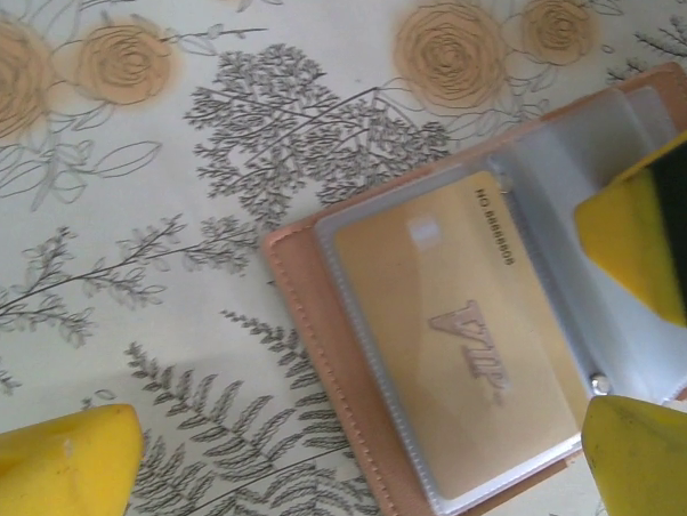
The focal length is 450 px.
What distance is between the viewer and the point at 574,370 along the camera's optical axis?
0.141 meters

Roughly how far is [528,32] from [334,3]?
0.227ft

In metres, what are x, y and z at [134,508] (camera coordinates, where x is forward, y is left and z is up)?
(0.128, 0.060, -0.072)

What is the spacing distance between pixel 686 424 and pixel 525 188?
89 mm

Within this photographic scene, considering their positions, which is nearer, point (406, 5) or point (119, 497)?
point (119, 497)

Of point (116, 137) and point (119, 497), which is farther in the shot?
point (116, 137)

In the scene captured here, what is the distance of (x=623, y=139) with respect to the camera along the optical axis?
151 millimetres

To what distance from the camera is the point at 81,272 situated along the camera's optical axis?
0.435 feet

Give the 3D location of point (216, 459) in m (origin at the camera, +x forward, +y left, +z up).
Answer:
(0.131, 0.038, -0.060)

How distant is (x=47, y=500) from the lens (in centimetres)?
6.9

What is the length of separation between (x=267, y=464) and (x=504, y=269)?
94 millimetres

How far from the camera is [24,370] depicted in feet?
0.421

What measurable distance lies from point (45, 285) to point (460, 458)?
135 mm

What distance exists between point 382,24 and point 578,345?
0.411ft

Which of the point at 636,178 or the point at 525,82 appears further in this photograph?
the point at 525,82

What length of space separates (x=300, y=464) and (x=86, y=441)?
0.070m

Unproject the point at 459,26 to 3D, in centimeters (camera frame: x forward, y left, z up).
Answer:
(15.3, -4.0, 8.0)

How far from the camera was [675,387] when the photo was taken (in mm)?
143

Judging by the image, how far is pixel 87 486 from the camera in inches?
3.10

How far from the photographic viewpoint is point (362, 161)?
14.4 cm

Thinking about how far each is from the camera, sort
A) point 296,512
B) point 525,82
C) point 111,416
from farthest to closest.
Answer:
1. point 525,82
2. point 296,512
3. point 111,416

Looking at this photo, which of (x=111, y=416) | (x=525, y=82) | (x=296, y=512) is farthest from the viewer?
(x=525, y=82)

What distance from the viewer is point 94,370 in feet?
0.427
